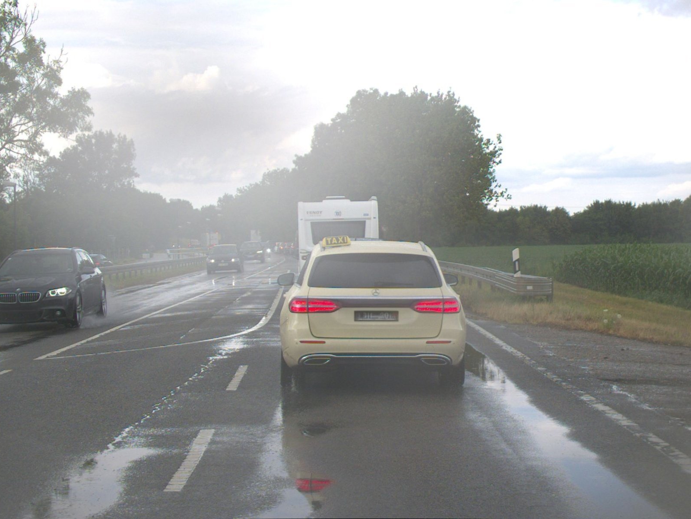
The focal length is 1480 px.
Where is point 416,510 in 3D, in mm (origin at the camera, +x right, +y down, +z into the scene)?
(387, 1369, 8129)

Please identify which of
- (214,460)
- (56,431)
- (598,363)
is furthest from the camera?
(598,363)

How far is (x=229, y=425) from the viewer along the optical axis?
464 inches

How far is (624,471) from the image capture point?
9467 millimetres

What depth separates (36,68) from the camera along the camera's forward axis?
54.6 m

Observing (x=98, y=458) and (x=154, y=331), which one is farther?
(x=154, y=331)

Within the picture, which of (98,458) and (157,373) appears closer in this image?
(98,458)

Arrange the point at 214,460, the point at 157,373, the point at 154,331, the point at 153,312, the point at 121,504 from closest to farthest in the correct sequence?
the point at 121,504 → the point at 214,460 → the point at 157,373 → the point at 154,331 → the point at 153,312

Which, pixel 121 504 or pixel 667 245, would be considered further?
pixel 667 245

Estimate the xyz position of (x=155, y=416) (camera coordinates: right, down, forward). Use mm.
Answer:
(-1598, 1308, 12476)

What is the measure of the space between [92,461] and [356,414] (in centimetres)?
396

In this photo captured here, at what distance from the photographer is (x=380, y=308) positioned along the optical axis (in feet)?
45.5

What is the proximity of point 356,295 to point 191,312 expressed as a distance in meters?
16.2

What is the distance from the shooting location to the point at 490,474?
9360 mm

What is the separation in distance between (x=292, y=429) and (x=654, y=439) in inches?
109

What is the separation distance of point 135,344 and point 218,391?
6963mm

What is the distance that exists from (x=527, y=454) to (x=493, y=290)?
76.6ft

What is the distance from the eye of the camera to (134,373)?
54.4ft

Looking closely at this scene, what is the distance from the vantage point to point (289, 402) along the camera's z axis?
44.8 ft

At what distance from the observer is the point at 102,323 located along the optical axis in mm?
27560

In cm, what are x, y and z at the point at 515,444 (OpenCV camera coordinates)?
(123, 133, 1074)

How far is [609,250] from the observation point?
58959 millimetres

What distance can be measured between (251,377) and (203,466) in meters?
6.16
